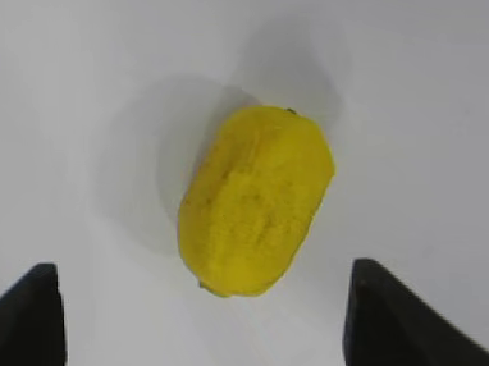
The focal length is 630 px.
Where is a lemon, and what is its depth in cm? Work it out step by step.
Pixel: (255, 201)
Endpoints: (210, 291), (295, 111)
Size in the image = √((295 - 210)² + (291 - 111)²) = 199 px
Real size ≈ 7.1 cm
Distance from the camera = focal length · real size / size in the image = 630 · 7.1 / 199 = 22.5 cm
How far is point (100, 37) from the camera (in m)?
0.243
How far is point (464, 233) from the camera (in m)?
0.257
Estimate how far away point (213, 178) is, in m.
0.224
